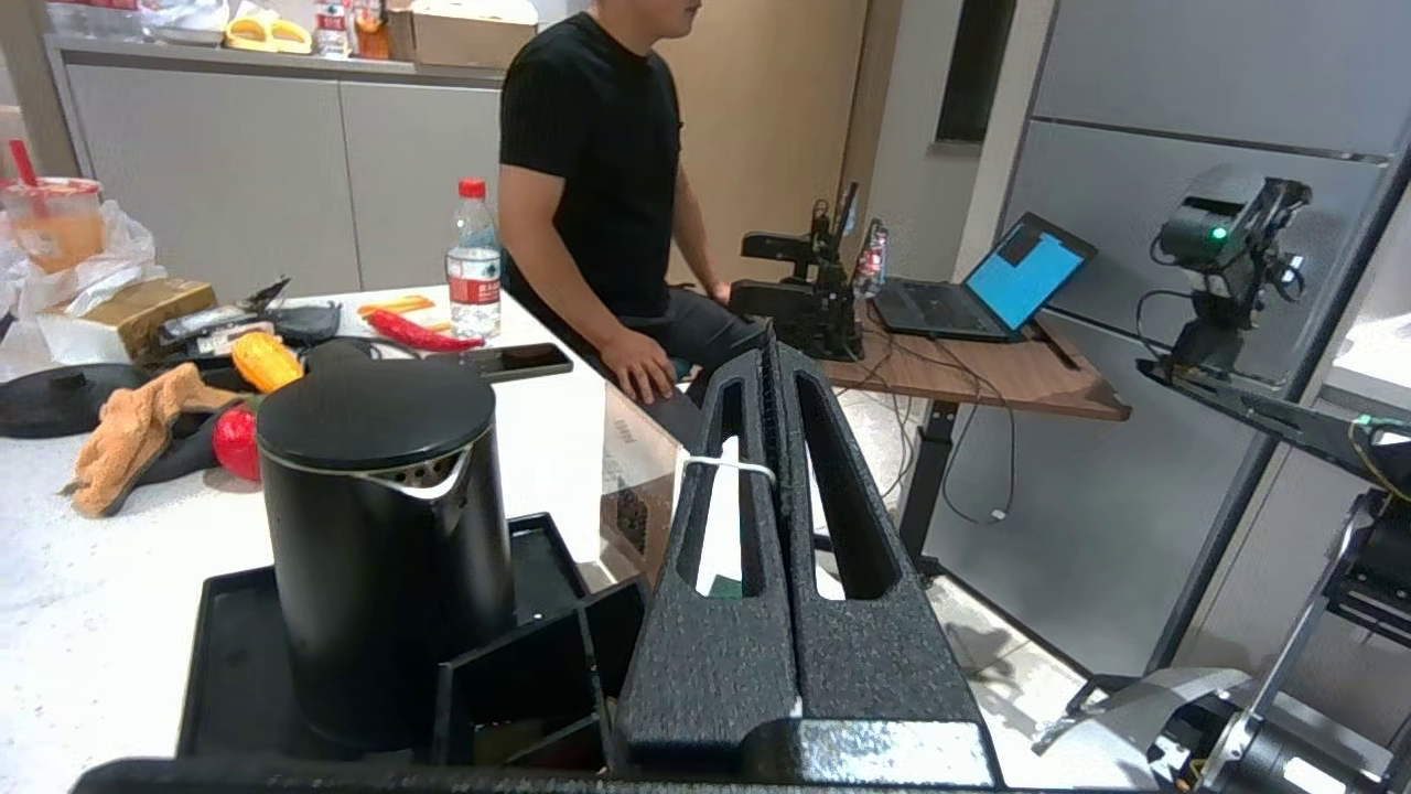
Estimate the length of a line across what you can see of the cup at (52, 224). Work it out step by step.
Physical size: about 10.9 cm
Edge pixels: (49, 177), (55, 271)
Size in the image = sqrt((55 - 49)^2 + (271 - 177)^2) = 94 px
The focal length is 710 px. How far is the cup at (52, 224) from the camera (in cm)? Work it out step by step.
Depth = focal length * physical size / size in the image = 710 * 10.9 / 94 = 82.3 cm
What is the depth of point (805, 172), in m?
2.639
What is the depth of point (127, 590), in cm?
48.7
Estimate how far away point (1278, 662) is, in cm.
86.5
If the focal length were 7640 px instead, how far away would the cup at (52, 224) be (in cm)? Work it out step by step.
Depth = focal length * physical size / size in the image = 7640 * 10.9 / 94 = 885.9 cm
